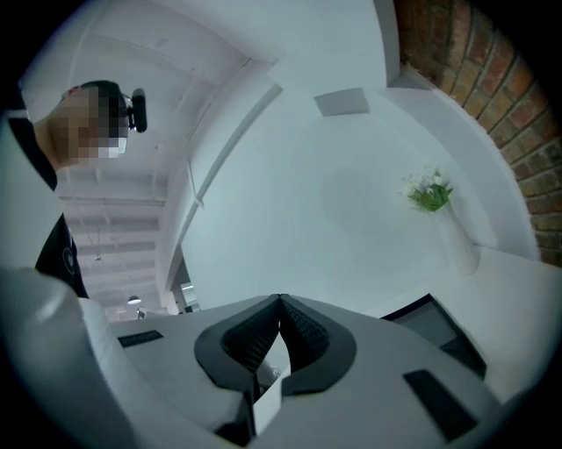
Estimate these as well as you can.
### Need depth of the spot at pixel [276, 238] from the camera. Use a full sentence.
The spot at pixel [276, 238] sits 71.6 centimeters from the camera.

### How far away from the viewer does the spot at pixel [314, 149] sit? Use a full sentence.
The camera's distance to the spot at pixel [314, 149] comes out to 58.3 centimeters.

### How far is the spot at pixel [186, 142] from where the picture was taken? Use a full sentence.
Relative to the camera, the spot at pixel [186, 142] sits at a depth of 149.6 centimeters.

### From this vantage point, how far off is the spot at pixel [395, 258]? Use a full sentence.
The distance between the lens and the spot at pixel [395, 258] is 40.6 centimeters.

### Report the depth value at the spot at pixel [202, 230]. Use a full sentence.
Along the camera's viewing axis, the spot at pixel [202, 230] is 123.6 centimeters out.

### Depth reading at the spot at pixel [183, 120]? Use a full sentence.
The camera sees the spot at pixel [183, 120] at a depth of 123.9 centimeters.

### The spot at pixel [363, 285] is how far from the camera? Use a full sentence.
The range from the camera to the spot at pixel [363, 285] is 47.0 centimeters.

